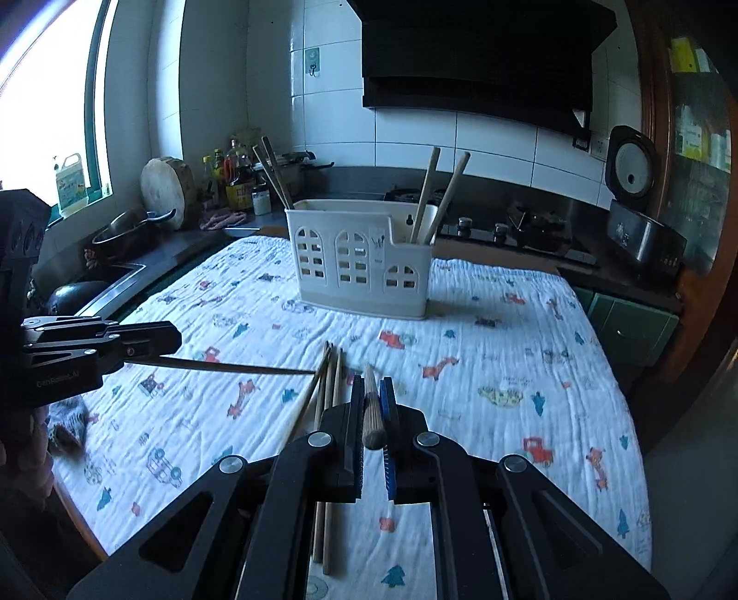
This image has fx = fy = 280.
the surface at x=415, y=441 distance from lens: 7.9 cm
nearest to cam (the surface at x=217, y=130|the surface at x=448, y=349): the surface at x=448, y=349
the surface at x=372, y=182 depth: 111.1 cm
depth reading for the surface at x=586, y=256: 66.3 cm
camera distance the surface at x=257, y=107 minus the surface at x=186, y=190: 29.2 cm
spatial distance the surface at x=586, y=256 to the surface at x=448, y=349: 69.0 cm
